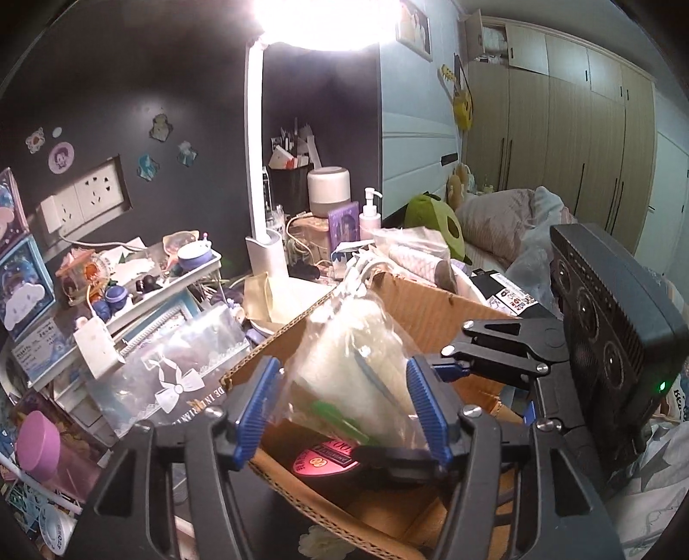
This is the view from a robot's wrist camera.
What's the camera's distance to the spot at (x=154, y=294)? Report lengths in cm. 25.9 centimeters
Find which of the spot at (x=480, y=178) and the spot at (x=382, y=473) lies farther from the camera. The spot at (x=480, y=178)
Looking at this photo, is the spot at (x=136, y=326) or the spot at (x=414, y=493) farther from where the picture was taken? The spot at (x=136, y=326)
